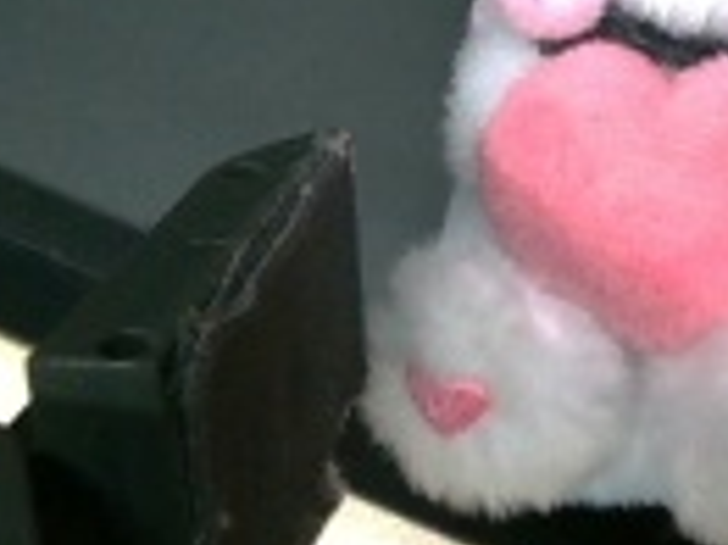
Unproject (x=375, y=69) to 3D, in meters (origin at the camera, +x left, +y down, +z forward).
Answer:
(-0.002, -0.026, 0.154)

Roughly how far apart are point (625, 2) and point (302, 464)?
4.7 cm

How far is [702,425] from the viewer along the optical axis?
97mm

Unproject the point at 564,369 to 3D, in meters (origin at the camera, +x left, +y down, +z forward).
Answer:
(-0.017, 0.008, 0.101)

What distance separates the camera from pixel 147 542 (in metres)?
0.075

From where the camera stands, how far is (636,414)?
10.2cm

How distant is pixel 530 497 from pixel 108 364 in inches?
1.87

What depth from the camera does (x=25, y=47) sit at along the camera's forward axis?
0.168m

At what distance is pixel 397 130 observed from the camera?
0.504ft

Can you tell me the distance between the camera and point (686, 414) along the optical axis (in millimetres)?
98

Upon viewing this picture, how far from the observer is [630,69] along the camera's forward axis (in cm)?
9.9

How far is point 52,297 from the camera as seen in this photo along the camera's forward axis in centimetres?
15.5

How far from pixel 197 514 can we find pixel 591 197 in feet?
0.131

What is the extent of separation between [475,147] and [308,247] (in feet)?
0.068

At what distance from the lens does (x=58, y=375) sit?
72 mm

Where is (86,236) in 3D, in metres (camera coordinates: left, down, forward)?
(0.034, -0.005, 0.166)
